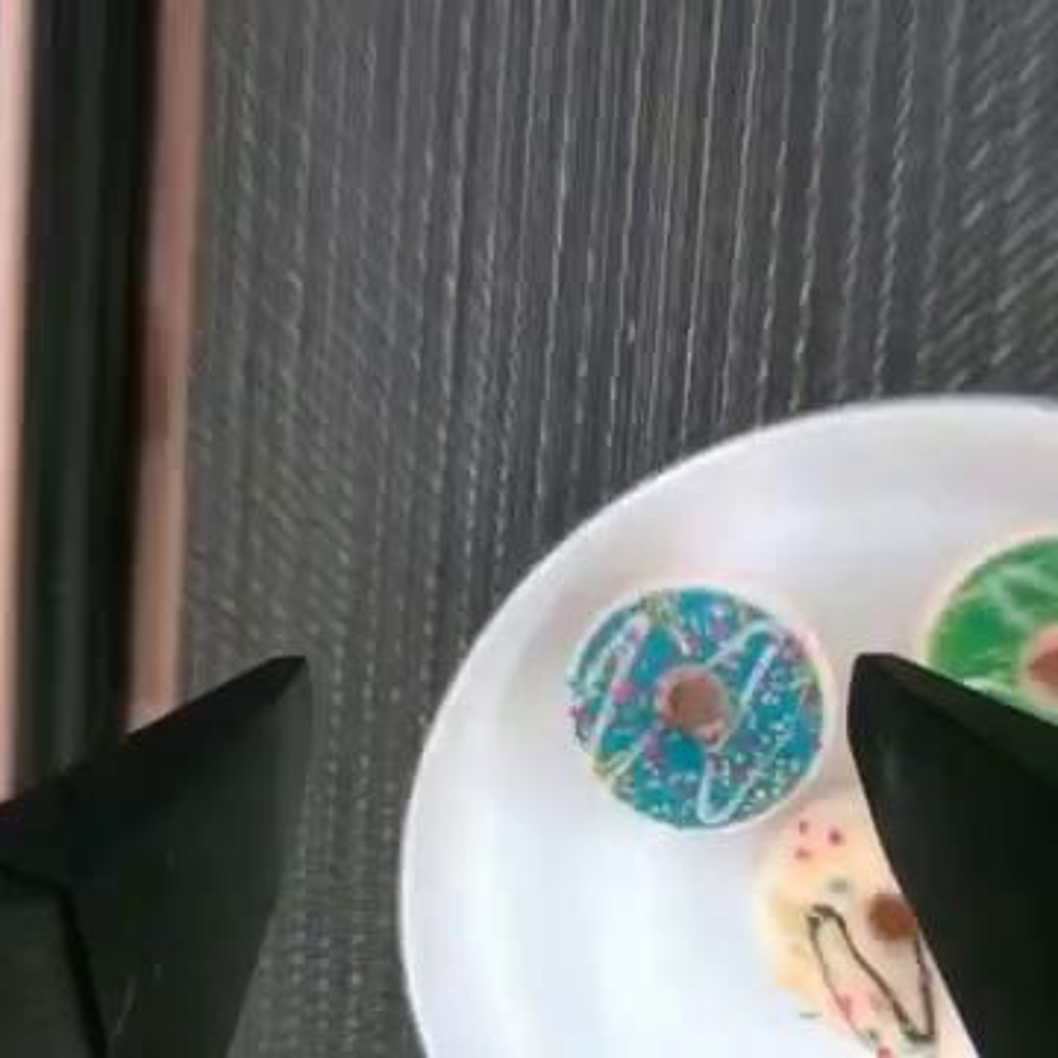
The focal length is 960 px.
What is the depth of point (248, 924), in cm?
8.8
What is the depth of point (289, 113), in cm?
19.5
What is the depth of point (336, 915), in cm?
20.6
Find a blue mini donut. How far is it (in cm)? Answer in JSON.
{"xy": [706, 777], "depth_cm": 16.6}
